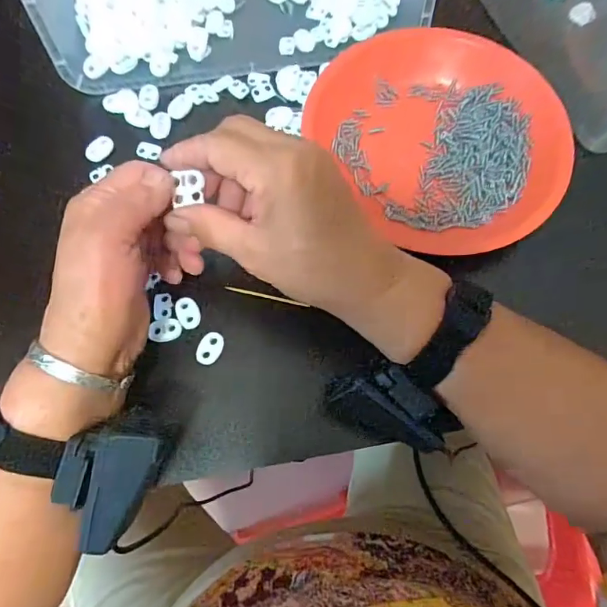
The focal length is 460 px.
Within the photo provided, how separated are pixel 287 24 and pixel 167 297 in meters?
0.259

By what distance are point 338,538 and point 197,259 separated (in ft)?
0.850

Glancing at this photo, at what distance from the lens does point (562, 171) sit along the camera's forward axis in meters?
0.335

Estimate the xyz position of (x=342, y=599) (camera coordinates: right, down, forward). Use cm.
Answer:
(2.3, 17.8, 27.7)

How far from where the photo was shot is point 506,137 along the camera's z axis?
0.355 metres

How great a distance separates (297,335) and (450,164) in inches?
6.93

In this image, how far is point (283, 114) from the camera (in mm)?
368

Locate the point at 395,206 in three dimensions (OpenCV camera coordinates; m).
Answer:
(0.069, -0.073, 0.348)

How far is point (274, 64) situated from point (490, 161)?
0.629 ft

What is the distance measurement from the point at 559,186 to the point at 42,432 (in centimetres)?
35.9

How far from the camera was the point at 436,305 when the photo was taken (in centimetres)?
24.9

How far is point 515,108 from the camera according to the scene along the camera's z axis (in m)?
0.362

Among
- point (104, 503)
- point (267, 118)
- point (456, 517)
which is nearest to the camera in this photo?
point (104, 503)

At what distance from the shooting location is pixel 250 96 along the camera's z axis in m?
0.378

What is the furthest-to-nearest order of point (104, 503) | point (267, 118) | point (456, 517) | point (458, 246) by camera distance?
point (456, 517)
point (267, 118)
point (458, 246)
point (104, 503)

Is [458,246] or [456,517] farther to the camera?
[456,517]

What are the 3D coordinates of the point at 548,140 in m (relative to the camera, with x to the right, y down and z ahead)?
(0.185, -0.123, 0.348)

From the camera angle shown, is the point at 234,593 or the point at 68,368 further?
the point at 234,593

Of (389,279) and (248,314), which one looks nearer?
(389,279)

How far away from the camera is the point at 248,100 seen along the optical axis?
0.378 metres

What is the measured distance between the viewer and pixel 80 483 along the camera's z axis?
0.740ft

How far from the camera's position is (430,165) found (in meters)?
0.357

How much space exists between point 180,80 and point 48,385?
0.269m
